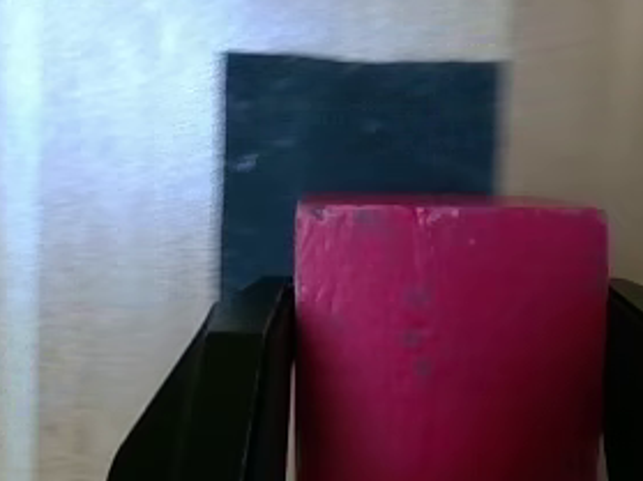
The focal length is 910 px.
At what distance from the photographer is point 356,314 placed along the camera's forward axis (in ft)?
0.40

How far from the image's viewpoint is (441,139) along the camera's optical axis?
160mm

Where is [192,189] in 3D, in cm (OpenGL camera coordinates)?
(-2.3, 0.9, -16.2)

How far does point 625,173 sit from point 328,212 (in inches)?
2.61

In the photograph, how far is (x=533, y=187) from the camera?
0.16 meters

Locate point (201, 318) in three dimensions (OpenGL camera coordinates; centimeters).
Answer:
(-2.1, -1.4, -16.3)

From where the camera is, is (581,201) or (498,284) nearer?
(498,284)

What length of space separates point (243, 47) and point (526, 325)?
7.3 cm

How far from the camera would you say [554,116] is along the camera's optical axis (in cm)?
16.0

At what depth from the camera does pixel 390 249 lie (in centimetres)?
12.1

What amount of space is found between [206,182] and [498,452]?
71 millimetres

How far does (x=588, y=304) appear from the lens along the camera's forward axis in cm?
12.0

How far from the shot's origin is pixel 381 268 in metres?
0.12

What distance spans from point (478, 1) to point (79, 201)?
0.08 metres

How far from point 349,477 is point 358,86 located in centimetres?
7.0

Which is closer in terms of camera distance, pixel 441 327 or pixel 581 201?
pixel 441 327

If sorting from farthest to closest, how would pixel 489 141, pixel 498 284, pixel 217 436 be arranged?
pixel 489 141 > pixel 498 284 > pixel 217 436

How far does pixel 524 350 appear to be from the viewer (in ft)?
0.40

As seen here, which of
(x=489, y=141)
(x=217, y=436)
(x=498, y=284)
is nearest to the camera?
(x=217, y=436)

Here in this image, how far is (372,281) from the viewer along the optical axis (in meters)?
0.12

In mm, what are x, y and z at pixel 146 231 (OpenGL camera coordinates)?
(-31, 2, -163)

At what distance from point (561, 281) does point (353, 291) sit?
28mm

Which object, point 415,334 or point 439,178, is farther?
point 439,178
